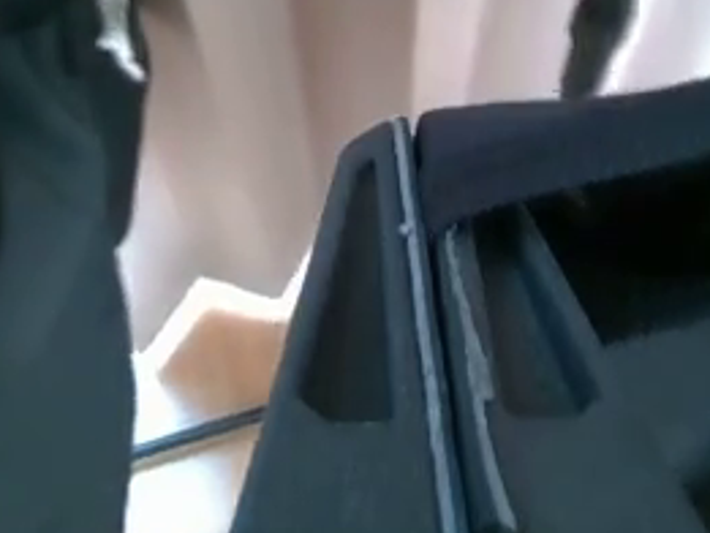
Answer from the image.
- Pixel [205, 31]: more than 160 cm from the lens or not? (yes/no)
= No.
- quick check: pixel [262, 137] or pixel [594, 36] closer to cam?
= pixel [594, 36]
- How far from the camera would you say pixel [325, 31] is? Give it in centimeters. Roughly is fine. Just the number.
= 79
- What's the distance from my viewpoint to pixel [229, 72]? Give it in centimeters. Roughly is fine. Just the number.
= 84
- Relative to the camera, is pixel [164, 262] nearer than pixel [259, 164]? (yes/no)
= No.
